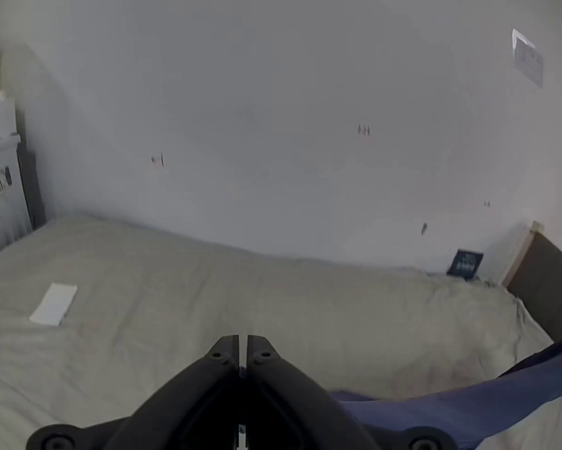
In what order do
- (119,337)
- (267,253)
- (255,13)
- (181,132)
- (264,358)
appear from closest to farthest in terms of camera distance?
(264,358) < (119,337) < (255,13) < (181,132) < (267,253)

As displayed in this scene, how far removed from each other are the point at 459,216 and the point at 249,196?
2.621ft

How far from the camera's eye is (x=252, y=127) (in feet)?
2.470

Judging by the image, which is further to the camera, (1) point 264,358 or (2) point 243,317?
(2) point 243,317

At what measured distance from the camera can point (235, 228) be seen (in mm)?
903

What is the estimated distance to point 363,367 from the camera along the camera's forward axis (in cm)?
53.7

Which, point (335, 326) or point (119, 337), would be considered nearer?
point (119, 337)

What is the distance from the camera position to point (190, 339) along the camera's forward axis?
0.514 metres

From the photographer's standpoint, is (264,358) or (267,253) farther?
(267,253)

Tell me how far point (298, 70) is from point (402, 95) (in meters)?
0.326

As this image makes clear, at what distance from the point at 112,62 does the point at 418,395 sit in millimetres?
1269

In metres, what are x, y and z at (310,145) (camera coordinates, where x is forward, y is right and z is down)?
(0.777, 0.093, -0.241)

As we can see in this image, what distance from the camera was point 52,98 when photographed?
66.1 cm

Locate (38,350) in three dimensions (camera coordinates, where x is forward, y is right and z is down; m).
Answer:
(0.342, -0.488, 0.268)

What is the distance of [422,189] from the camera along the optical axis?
83.6 cm

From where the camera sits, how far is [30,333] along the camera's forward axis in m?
0.361

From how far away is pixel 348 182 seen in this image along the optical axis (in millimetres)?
828

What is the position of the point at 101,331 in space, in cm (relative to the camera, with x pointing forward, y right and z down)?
(45.3, -38.2, 23.8)

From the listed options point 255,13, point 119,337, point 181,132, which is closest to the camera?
point 119,337

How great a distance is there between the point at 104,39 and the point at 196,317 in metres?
0.921

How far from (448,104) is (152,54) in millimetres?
952

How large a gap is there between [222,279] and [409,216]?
0.671 m

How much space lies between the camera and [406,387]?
1.613 feet
